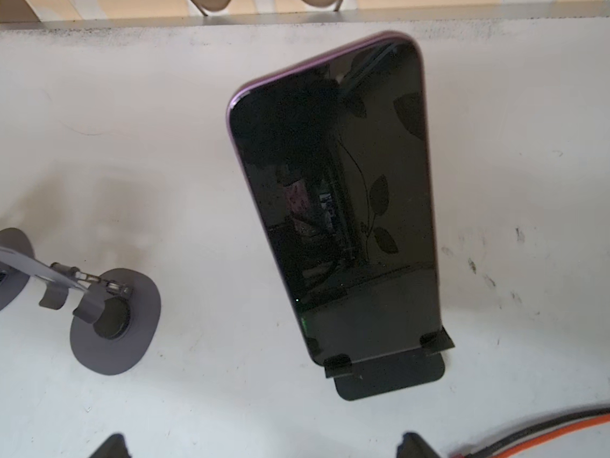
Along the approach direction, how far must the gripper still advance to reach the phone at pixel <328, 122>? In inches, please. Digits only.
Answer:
3.0
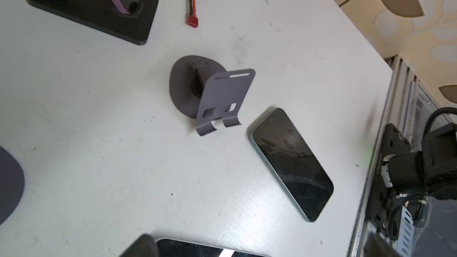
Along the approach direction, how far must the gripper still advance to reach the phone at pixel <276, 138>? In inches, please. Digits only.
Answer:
9.1
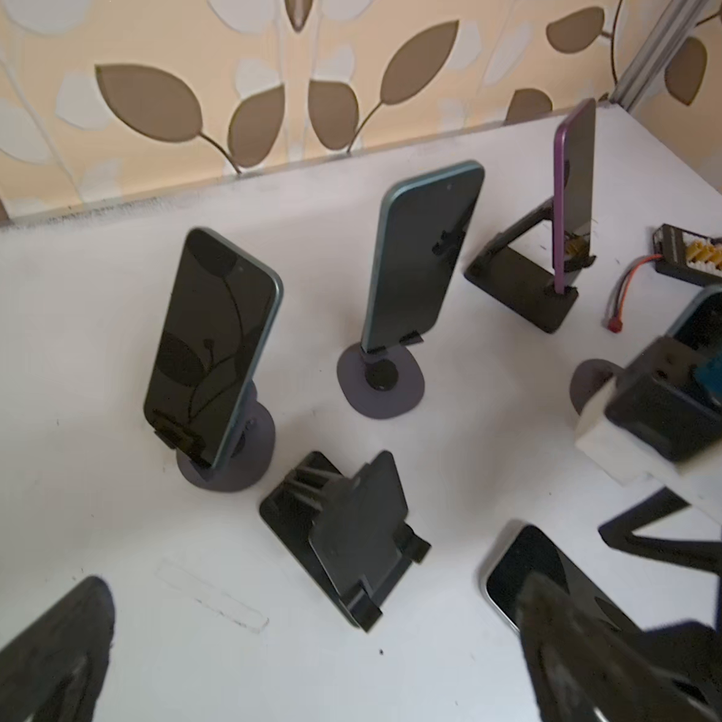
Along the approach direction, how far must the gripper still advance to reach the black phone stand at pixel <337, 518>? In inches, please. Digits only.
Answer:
4.2
